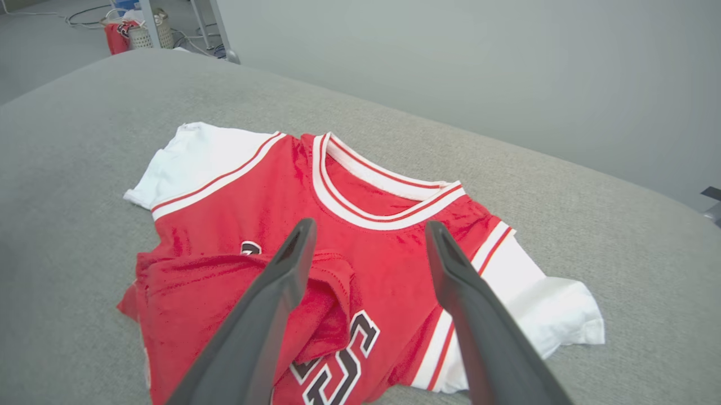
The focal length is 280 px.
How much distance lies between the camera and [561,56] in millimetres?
435

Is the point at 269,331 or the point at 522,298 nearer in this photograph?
the point at 269,331

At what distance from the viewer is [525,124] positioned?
536mm

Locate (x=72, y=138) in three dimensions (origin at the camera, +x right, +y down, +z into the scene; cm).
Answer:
(-37.4, -8.4, 34.2)

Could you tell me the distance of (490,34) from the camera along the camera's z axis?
1.515ft

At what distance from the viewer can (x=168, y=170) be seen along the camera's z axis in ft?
0.977

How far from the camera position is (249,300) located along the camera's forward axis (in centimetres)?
6.9

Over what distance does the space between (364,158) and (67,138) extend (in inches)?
15.46

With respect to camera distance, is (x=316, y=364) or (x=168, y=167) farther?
(x=168, y=167)

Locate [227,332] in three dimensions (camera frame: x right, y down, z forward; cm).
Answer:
(-3.0, 2.9, 6.1)

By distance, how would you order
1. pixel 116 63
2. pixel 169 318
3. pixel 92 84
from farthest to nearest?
pixel 116 63 > pixel 92 84 > pixel 169 318

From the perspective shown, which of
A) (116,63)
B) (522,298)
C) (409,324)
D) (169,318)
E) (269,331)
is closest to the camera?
(269,331)

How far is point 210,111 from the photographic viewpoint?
0.381 metres

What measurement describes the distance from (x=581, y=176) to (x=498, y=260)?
0.688 ft

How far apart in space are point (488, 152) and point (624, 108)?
0.957 feet

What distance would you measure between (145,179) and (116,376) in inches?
7.50

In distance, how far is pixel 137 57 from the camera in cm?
50.9

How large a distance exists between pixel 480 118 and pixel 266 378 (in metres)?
0.617

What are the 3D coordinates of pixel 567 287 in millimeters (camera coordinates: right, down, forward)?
(160, 65, 207)

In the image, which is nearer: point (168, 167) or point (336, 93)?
point (168, 167)

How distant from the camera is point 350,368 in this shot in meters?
0.175

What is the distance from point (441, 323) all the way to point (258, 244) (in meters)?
0.164

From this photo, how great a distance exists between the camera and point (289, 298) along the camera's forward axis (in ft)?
0.260
